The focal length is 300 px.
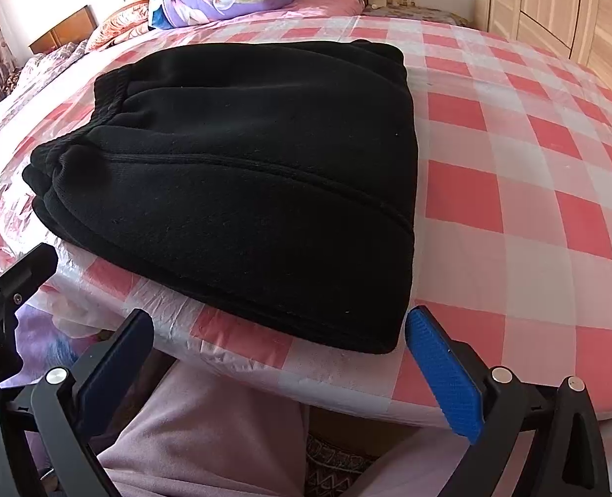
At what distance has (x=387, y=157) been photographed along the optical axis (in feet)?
0.490

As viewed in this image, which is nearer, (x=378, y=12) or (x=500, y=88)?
(x=500, y=88)

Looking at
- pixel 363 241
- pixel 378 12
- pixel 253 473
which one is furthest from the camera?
pixel 378 12

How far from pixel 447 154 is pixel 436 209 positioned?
0.059 m

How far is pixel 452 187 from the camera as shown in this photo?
0.615ft

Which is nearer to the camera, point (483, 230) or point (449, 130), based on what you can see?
point (483, 230)

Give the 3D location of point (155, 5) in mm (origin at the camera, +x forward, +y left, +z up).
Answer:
(986, 708, 1175)

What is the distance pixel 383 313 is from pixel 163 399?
0.793ft

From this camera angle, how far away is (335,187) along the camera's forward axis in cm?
12.8

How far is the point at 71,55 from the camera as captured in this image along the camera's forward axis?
1770mm

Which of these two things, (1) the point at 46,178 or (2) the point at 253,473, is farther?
(2) the point at 253,473

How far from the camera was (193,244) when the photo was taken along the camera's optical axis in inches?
4.94

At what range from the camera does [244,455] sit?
21.2 centimetres

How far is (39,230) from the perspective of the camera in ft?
0.745

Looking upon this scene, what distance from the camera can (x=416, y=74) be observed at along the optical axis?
283 millimetres

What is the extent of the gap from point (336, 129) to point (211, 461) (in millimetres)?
262

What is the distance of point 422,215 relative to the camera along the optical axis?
7.00 inches

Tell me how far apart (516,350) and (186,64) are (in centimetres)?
31.4

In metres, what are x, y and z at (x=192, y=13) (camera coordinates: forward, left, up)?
(0.992, 0.489, 1.054)

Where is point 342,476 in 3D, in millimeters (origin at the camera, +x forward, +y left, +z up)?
(248, -43, -236)

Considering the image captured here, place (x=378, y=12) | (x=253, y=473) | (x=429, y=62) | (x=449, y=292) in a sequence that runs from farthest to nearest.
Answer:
(x=378, y=12), (x=429, y=62), (x=253, y=473), (x=449, y=292)

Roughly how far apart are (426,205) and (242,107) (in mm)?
132

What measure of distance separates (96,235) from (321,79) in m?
0.176
